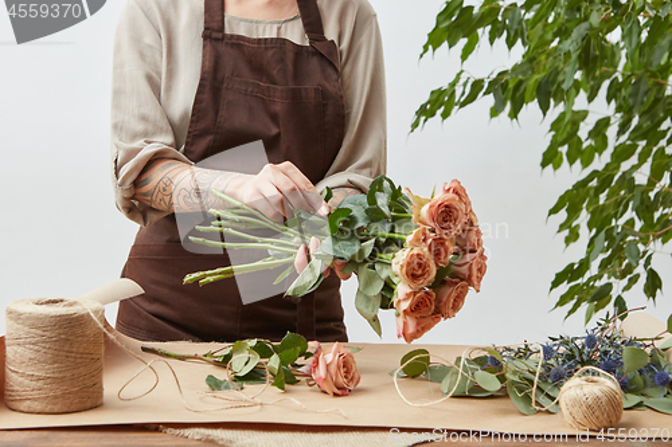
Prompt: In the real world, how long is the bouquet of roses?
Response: 0.411m

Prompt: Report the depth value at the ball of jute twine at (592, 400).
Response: 0.978m

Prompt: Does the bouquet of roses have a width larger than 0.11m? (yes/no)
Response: yes

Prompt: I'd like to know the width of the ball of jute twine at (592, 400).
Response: 0.081m

